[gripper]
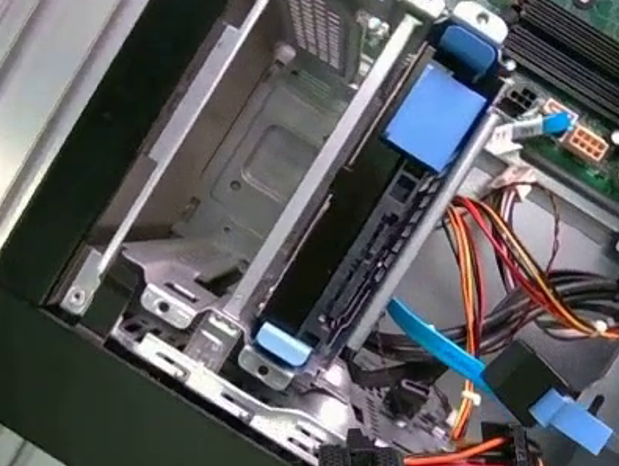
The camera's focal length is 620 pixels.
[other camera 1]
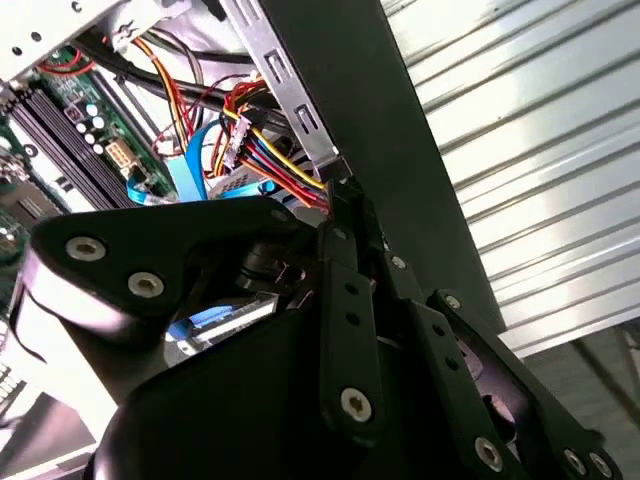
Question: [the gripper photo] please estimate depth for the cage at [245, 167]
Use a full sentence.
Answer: Looking through the camera, the cage at [245, 167] is about 0.346 meters away.

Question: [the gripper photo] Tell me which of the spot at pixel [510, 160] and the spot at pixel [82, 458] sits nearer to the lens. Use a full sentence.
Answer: Out of the spot at pixel [510, 160] and the spot at pixel [82, 458], closest to the camera is the spot at pixel [82, 458].

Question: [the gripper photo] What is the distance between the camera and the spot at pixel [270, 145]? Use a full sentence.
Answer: The estimated depth of the spot at pixel [270, 145] from the camera is 0.346 meters.

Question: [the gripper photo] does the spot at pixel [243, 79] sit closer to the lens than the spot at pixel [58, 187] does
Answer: no

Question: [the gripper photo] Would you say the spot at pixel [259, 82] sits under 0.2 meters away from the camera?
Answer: no

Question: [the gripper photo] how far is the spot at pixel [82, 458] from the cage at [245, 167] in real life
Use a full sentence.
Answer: The cage at [245, 167] and the spot at pixel [82, 458] sit about 0.198 meters from each other.

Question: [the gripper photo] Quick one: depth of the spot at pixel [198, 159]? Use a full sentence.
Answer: The depth of the spot at pixel [198, 159] is 0.308 meters.

